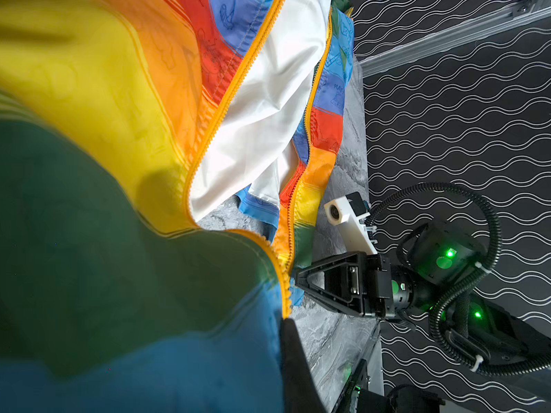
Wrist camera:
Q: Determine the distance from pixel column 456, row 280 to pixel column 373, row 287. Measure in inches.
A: ~4.3 inches
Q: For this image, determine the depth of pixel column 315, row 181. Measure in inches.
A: ~13.4 inches
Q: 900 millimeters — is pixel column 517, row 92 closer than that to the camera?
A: yes
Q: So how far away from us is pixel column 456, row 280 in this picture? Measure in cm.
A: ~27.2 centimeters
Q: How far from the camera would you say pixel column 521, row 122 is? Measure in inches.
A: ~20.3 inches
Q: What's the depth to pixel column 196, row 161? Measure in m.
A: ~0.156 meters
